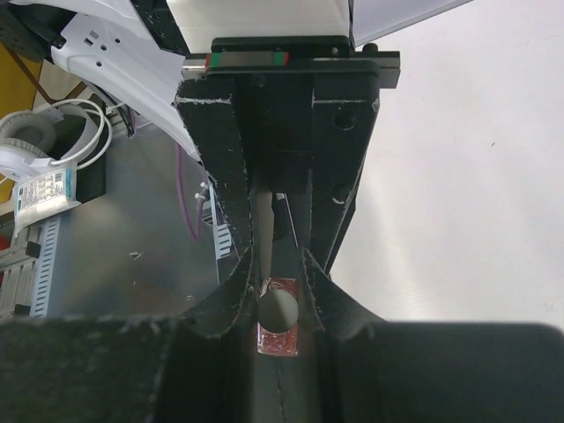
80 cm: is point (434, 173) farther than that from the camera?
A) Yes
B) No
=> B) No
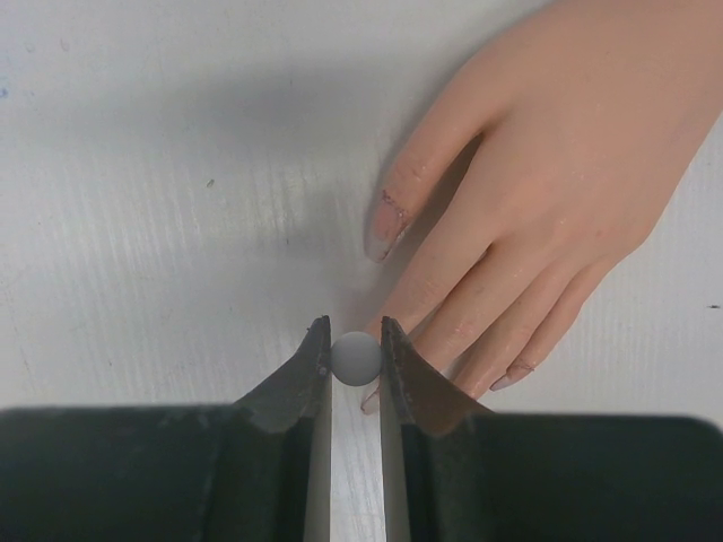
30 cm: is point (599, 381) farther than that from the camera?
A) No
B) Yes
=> A) No
